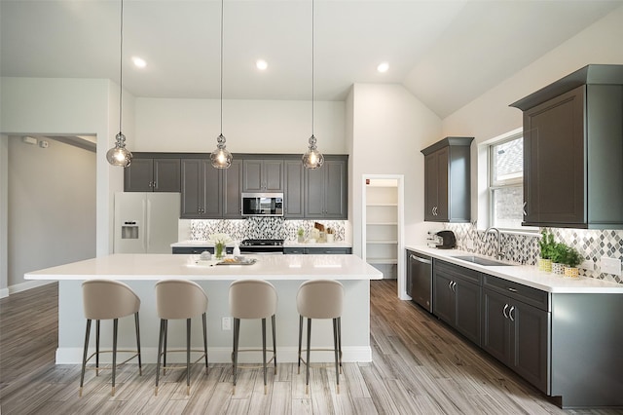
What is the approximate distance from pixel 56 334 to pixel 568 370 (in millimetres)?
5415

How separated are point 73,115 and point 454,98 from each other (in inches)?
251

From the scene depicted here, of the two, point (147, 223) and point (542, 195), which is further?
point (147, 223)

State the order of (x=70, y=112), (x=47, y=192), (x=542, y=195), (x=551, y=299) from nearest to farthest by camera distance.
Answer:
(x=551, y=299)
(x=542, y=195)
(x=70, y=112)
(x=47, y=192)

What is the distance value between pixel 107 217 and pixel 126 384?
3475mm

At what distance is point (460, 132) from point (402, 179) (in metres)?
1.20

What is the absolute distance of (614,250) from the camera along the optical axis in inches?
101

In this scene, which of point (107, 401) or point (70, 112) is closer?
point (107, 401)

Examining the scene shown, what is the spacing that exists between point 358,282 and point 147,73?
4841 mm

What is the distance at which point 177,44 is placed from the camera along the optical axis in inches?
171

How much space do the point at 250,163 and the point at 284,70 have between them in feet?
5.85

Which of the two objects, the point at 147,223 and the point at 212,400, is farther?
the point at 147,223

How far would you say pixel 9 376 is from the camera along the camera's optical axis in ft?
9.36

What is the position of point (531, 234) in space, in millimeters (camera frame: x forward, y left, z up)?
(3455, -2482, -301)

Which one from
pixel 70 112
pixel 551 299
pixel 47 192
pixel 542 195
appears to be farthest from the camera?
pixel 47 192

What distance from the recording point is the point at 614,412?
2.35 metres

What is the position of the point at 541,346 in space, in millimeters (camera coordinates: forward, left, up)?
(2443, -1833, -1104)

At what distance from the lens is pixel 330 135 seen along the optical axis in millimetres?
6332

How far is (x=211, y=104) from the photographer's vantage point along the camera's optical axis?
20.5 ft

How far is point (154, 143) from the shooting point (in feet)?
20.3

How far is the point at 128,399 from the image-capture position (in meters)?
2.50

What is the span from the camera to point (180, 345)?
309cm

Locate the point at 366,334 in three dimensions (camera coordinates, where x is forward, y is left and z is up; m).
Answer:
(3.16, -0.57, -1.31)
